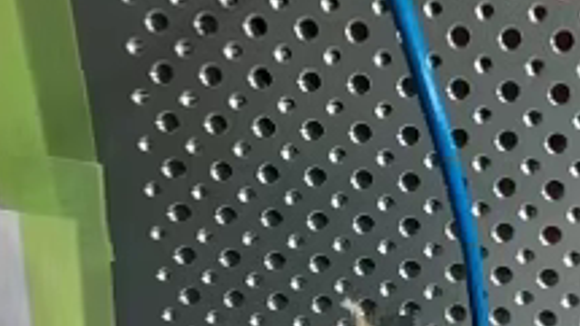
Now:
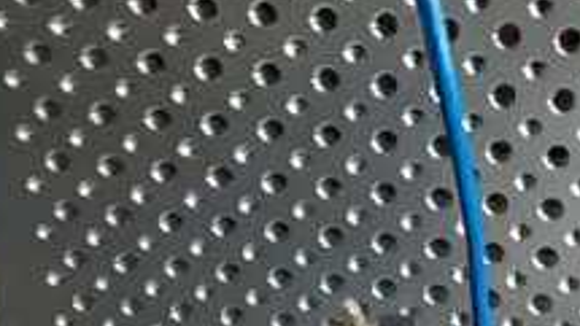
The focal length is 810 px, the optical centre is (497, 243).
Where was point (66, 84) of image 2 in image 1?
[202, 236]
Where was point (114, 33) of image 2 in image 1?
[243, 196]
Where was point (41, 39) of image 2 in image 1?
[185, 202]
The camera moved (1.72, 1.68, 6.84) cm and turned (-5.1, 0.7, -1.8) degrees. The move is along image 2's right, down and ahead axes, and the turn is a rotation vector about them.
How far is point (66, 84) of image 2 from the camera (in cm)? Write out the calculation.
Match in image 1: (202, 236)
Lens distortion: small
With the camera's turn undone = (202, 236) rotated by (5.1, -0.7, 1.8) degrees = (191, 154)
Parallax in x = 191 - 66 = 125 px
Pixels from centre = 191 - 497 = -306 px
Depth = (focal length * move right - pixels from centre * move ahead) / parallax = (810 * 1.72 - (-306) * 6.84) / 125 = (1393.2 - (-2093.04)) / 125 = 3486.24 / 125 = 27.9 cm
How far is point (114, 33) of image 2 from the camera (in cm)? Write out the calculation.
Match in image 1: (243, 196)
Lens distortion: small
With the camera's turn undone = (243, 196) rotated by (5.1, -0.7, 1.8) degrees = (232, 115)
Parallax in x = 232 - 114 = 118 px
Pixels from centre = 232 - 497 = -265 px
Depth = (focal length * move right - pixels from centre * move ahead) / parallax = (810 * 1.72 - (-265) * 6.84) / 118 = (1393.2 - (-1812.6)) / 118 = 3205.8 / 118 = 27.2 cm
